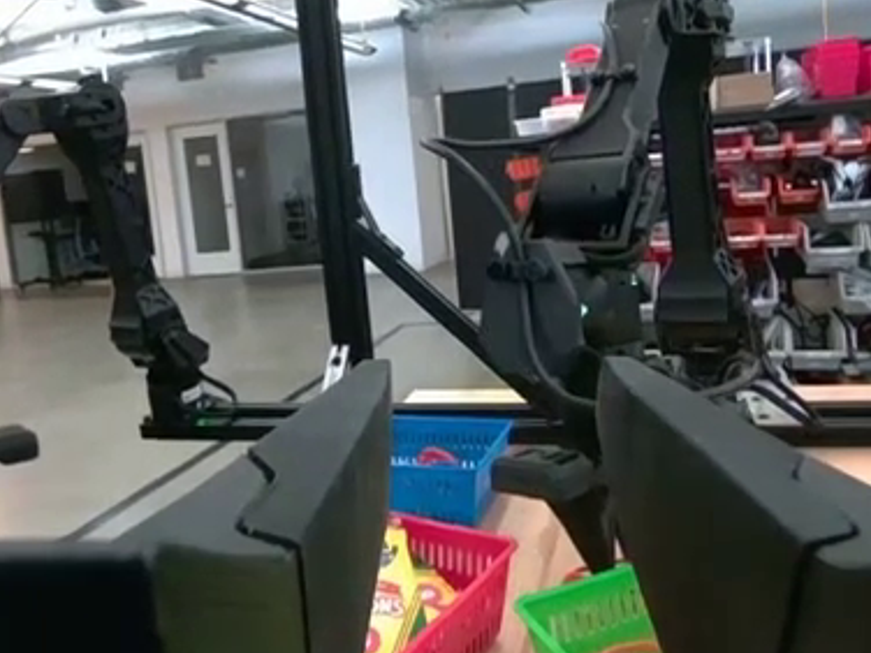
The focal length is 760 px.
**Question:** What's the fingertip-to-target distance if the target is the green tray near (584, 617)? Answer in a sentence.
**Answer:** Measured at the fingertips, my distance to the green tray near (584, 617) is 337 millimeters.

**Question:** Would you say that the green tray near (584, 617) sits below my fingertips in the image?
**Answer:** Yes.

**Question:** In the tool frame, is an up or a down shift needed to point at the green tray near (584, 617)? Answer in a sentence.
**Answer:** In gripper coordinates, pointing straight at the green tray near (584, 617) requires the gripper to move down.

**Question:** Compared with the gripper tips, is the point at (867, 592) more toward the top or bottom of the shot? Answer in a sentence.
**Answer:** The point at (867, 592) is nearer the bottom of the shot than the gripper tips.

